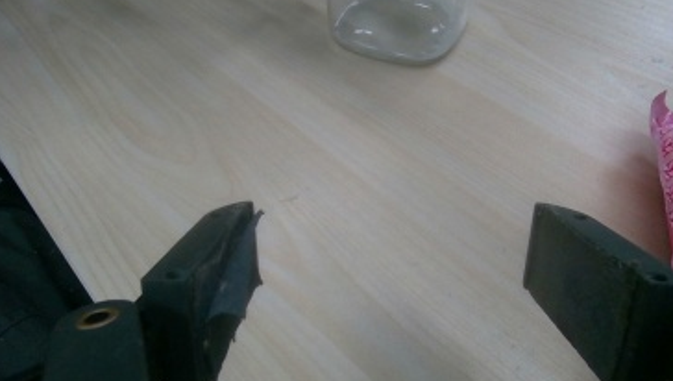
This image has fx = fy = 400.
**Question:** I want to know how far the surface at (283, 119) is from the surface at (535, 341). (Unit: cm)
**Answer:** 14.6 cm

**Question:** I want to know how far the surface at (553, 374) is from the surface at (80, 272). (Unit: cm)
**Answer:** 17.7 cm

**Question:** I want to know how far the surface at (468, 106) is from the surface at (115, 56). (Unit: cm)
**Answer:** 20.6 cm

